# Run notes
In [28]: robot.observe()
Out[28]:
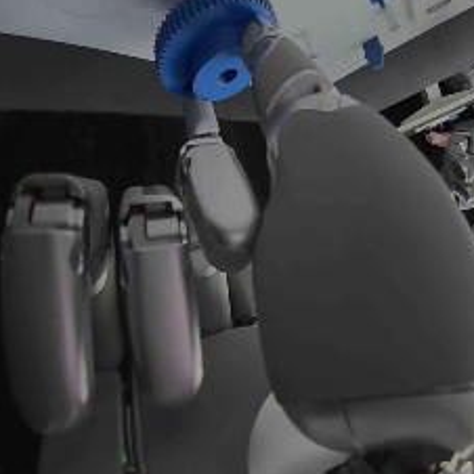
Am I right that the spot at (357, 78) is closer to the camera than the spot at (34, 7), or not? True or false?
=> False
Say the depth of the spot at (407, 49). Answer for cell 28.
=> 290 mm
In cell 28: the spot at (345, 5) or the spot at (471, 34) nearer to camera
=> The spot at (345, 5)
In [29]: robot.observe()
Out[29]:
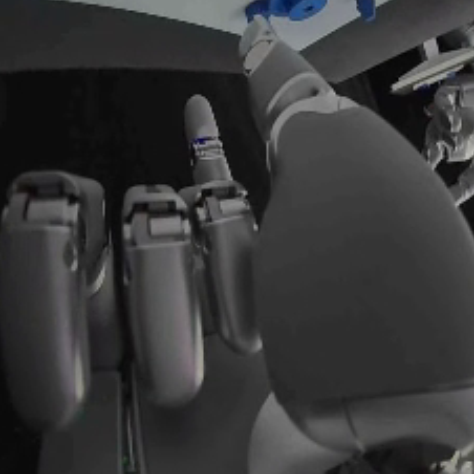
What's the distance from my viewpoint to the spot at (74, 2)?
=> 128 mm
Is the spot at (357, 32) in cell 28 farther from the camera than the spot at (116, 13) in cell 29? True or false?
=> True
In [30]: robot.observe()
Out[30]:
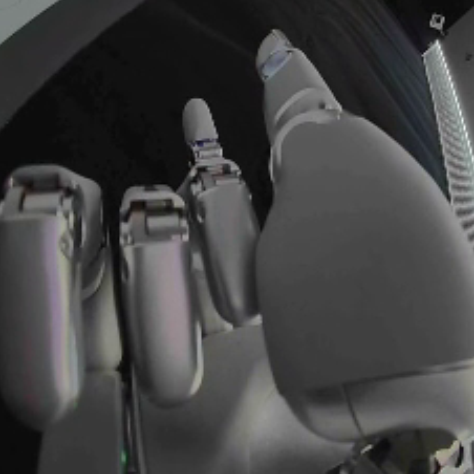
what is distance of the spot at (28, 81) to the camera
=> 205 mm
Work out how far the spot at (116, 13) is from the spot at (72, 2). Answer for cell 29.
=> 35 mm
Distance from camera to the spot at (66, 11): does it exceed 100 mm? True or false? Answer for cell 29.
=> True
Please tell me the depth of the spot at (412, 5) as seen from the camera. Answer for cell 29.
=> 287 mm
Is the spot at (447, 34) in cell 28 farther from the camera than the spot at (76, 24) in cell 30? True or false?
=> True
